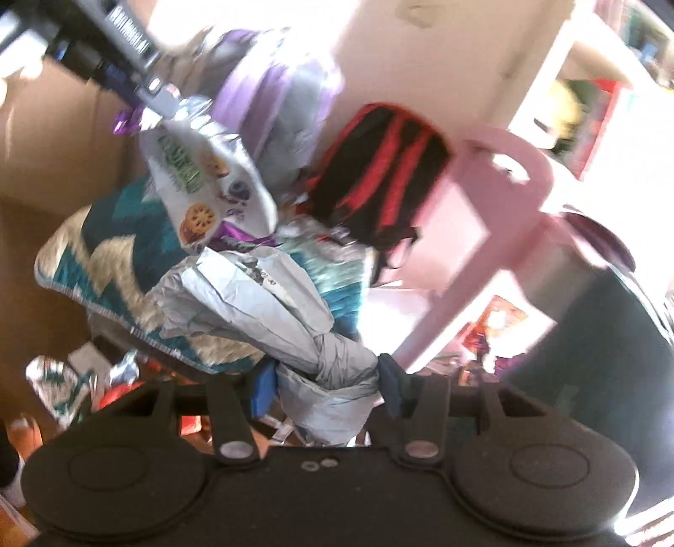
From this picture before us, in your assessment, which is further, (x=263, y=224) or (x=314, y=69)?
(x=314, y=69)

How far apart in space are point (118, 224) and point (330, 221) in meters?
0.47

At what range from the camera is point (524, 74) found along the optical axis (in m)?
0.48

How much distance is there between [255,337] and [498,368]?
0.81 m

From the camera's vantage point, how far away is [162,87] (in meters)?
0.15

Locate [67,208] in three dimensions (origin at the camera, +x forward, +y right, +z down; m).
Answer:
(0.846, -0.989, -0.292)

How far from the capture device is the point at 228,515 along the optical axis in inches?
1.54

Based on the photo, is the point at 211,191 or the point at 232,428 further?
the point at 211,191

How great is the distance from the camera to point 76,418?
0.48 m

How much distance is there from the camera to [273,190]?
69.3 centimetres

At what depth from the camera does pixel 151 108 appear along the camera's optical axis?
0.507 feet

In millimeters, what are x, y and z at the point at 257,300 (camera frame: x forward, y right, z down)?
(117, -28, 6)

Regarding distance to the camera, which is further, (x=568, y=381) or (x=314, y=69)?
(x=314, y=69)

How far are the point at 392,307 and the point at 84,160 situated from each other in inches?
43.37

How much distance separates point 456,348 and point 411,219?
0.39 m

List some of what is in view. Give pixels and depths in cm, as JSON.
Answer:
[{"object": "crumpled grey foil bag", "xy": [252, 299], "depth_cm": 11.7}, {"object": "white snack bag", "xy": [206, 185], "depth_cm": 19.7}]

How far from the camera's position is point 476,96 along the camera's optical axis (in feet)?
2.00

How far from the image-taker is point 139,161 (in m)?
0.84
